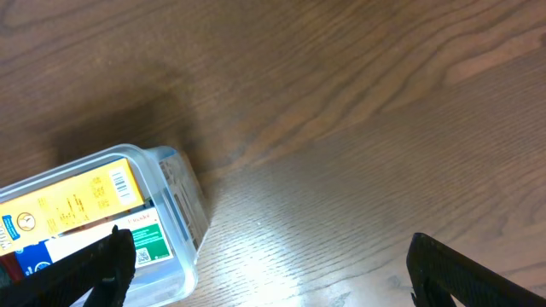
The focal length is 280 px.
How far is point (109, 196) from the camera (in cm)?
21.9
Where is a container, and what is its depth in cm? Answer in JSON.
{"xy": [164, 282], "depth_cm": 25.5}
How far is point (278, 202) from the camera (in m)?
0.308
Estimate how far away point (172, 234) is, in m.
0.222
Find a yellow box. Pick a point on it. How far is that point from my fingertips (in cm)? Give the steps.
Where the fingertips would meet: at (269, 253), depth ≈ 9.5 cm
Yellow box: at (99, 193), depth ≈ 21.9 cm
Ahead = object depth − fingertip depth = 21.9 − 9.5 = 12.4 cm
Right of the fingertips ≈ -13.6 cm
Down from the fingertips ≈ -0.2 cm
Total distance = √(ahead² + right² + down²) = √(12.4² + (-13.6)² + (-0.2)²) = 18.4 cm
